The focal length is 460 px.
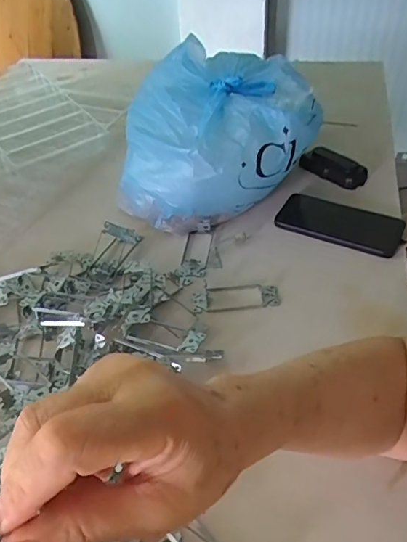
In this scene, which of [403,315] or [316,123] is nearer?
[403,315]

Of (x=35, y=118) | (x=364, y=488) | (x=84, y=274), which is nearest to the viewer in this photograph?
(x=364, y=488)

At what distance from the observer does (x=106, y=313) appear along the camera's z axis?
536 mm

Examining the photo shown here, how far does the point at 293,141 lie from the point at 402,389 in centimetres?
35.6

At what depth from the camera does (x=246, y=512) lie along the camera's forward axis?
39.4cm

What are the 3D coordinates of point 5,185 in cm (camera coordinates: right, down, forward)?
(-32.2, -13.9, 74.3)

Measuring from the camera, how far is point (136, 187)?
25.67 inches

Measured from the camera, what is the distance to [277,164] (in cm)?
60.9

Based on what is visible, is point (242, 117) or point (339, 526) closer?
point (339, 526)

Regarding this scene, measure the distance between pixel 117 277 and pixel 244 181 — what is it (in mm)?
211

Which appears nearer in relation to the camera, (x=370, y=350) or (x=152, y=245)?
(x=370, y=350)

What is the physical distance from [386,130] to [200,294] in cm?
52.3

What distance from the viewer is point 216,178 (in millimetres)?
591

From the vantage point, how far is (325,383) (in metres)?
0.325

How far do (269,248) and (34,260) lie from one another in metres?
0.327

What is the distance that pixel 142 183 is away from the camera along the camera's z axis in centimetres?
64.2

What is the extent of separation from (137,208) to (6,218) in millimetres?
211

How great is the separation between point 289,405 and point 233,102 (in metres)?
0.468

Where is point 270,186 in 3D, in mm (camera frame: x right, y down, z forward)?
(91, -116, 637)

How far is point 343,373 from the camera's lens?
341 mm

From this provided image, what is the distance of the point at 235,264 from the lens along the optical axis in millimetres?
619

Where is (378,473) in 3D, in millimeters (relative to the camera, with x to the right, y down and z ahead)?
(158, 183, 415)

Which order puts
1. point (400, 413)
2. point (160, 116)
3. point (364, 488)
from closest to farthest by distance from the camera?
point (400, 413)
point (364, 488)
point (160, 116)
